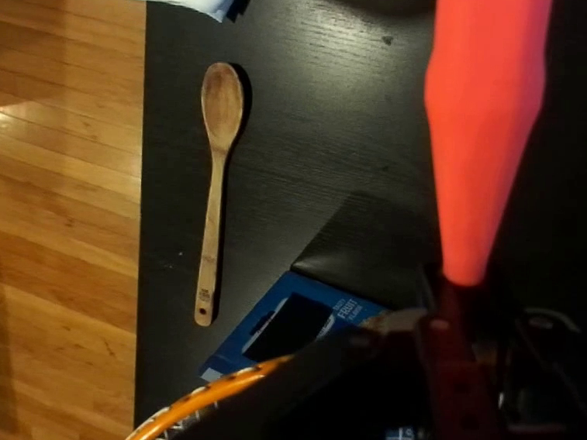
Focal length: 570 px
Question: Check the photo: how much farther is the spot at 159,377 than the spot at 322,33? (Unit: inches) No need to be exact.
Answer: 9

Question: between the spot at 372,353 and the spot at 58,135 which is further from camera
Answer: spot at 58,135

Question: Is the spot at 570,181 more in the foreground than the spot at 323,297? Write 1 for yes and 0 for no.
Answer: 1

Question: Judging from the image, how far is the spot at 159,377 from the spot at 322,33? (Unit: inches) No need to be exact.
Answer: 19

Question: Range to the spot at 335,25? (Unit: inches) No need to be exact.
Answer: 20

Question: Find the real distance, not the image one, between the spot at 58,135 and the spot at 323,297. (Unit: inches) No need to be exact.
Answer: 53

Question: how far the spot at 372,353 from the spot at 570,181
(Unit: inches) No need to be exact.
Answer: 17

